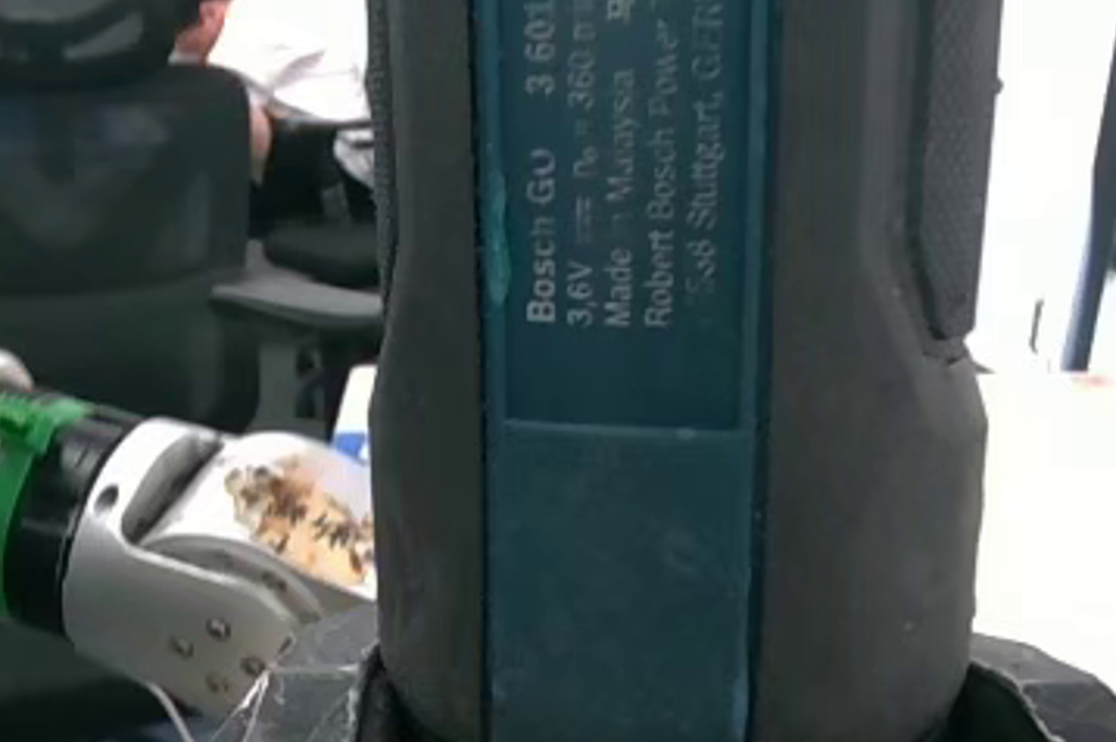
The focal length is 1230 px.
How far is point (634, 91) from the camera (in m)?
0.060
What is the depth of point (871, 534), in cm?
6.7
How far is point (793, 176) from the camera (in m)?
0.061
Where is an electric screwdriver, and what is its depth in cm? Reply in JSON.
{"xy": [687, 4], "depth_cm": 5.9}
